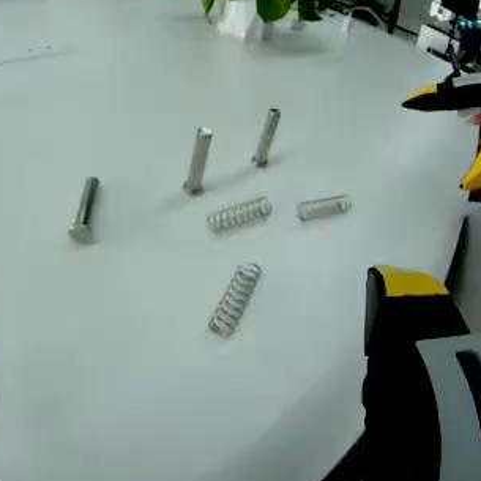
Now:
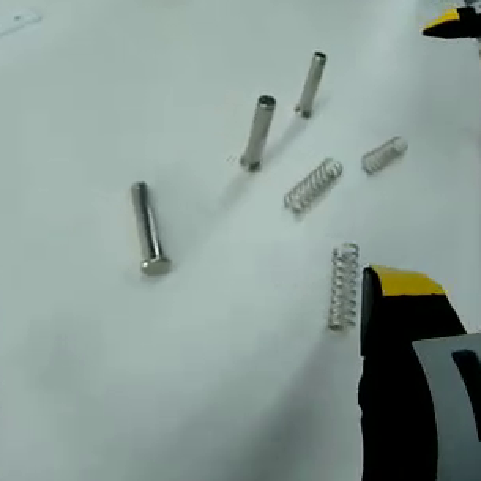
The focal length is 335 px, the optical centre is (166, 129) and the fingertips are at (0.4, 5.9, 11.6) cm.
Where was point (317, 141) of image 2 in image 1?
[263, 185]
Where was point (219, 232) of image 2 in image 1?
[144, 229]
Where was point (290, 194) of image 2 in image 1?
[214, 215]
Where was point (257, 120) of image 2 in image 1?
[197, 149]
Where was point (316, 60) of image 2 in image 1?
[270, 115]
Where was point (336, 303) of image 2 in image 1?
[223, 308]
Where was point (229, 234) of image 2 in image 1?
[151, 232]
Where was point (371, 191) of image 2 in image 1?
[299, 234]
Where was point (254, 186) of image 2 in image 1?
[189, 206]
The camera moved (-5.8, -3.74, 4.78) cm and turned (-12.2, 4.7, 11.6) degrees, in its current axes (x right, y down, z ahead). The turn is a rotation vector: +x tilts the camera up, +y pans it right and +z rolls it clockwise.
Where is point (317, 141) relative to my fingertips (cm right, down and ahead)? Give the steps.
In image 1: (263, 185)
Lens distortion: too large to triangulate
Depth by eye ≈ 25.1 cm
Right of the camera ≈ 12.2 cm
Down from the camera ≈ 1.0 cm
Offset = (right, down, depth) - fingertips = (12.2, 1.0, 25.1) - (0.4, 5.9, 11.6) = (11.8, -4.9, 13.5) cm
Is that point where the fingertips would close? no
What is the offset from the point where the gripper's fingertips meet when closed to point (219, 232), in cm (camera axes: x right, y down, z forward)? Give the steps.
In image 1: (144, 229)
Lens distortion: small
Corrected for the turn = (144, 229) rotated by (12.2, -4.7, -11.6) degrees = (131, 161)
Parallax in x = 131 - 219 = -88 px
Pixels from centre = 131 - 166 = -35 px
Depth = (focal length × move right - pixels from centre × move ahead) / parallax = (335 × (-5.8) - (-35) × 4.78) / (-88) = (-1943 - (-167.3)) / (-88) = -1775.7 / (-88) = 20.2 cm
Right of the camera ≈ 3.3 cm
Down from the camera ≈ 6.5 cm
Offset = (right, down, depth) - fingertips = (3.3, 6.5, 20.2) - (0.4, 5.9, 11.6) = (2.9, 0.6, 8.6) cm
Is that point where the fingertips would close? no
